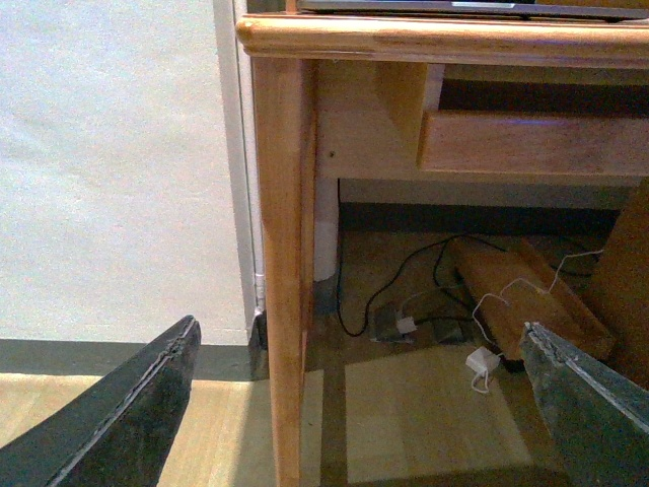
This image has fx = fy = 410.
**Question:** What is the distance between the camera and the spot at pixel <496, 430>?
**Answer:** 82.4 centimeters

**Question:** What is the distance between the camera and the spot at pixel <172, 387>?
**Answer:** 8.6 centimeters

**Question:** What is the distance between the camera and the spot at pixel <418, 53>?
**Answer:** 28.4 centimeters

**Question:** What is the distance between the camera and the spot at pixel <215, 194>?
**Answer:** 68.9 centimeters

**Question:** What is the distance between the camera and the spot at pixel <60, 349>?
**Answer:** 88.1 centimeters

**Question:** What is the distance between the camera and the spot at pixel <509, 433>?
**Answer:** 82.1 centimeters

